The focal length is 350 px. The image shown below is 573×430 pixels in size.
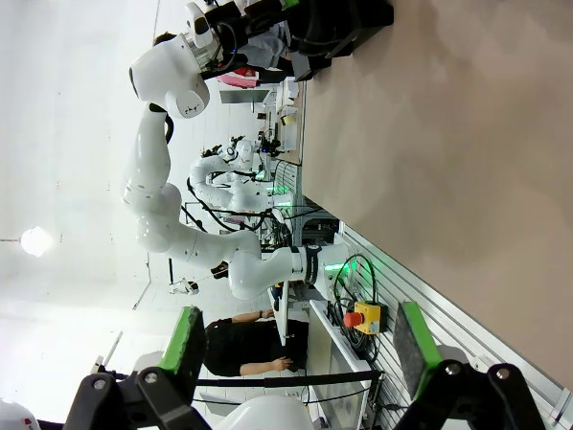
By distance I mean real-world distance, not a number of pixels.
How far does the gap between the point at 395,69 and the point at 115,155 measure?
4.353 meters

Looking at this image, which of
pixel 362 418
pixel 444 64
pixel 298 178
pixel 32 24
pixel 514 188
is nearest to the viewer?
pixel 514 188

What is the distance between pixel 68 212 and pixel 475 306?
4855 mm

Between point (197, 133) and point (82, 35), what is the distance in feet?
7.293

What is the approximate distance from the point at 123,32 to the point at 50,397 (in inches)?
172.29

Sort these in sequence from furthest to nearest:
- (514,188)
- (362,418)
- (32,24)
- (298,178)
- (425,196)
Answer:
(32,24)
(298,178)
(362,418)
(425,196)
(514,188)

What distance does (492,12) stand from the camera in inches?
11.23

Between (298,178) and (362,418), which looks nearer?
(362,418)

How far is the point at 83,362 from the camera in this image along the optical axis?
2.773 m

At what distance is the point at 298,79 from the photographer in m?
1.033

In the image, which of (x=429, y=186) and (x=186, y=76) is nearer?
(x=429, y=186)

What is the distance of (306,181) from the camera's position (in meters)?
1.216

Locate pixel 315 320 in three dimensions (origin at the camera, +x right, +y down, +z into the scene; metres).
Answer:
(0.114, 0.413, 1.314)

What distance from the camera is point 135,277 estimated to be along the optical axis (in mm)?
4380

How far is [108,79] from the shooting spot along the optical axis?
392.8 cm

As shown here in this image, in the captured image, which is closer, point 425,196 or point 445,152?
point 445,152

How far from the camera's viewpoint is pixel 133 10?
383.0cm

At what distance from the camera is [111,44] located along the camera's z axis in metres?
3.844

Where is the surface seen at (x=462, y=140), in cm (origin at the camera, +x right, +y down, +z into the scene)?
(20.8, -8.9, 36.9)

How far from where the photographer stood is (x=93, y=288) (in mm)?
4037

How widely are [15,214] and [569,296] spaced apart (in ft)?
17.654

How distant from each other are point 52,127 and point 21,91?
0.789 meters

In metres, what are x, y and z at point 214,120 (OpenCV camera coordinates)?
(-0.971, -1.274, 4.476)
